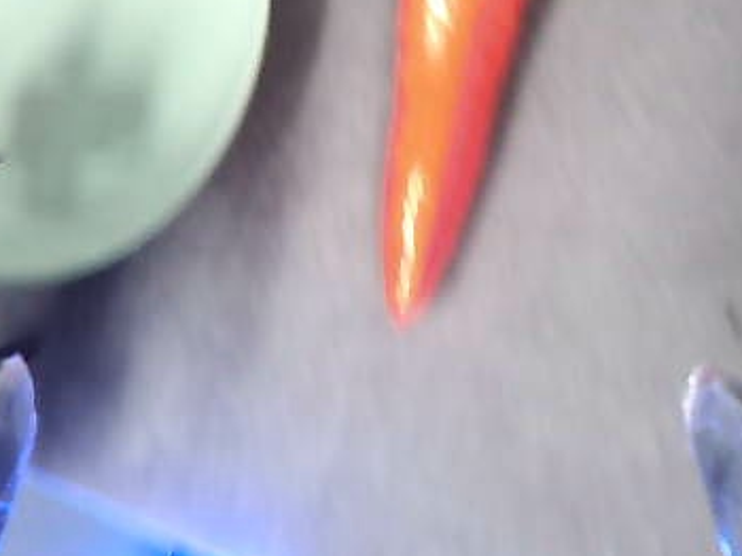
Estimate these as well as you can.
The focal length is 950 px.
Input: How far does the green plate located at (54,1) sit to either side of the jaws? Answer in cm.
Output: 12.7 left
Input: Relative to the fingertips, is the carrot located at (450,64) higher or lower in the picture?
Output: higher
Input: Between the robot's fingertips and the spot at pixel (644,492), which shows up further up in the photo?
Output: the robot's fingertips
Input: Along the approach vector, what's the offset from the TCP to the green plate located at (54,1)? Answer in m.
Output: 0.282
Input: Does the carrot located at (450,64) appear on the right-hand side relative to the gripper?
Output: yep
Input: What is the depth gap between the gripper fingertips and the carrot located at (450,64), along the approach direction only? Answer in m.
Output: 0.175
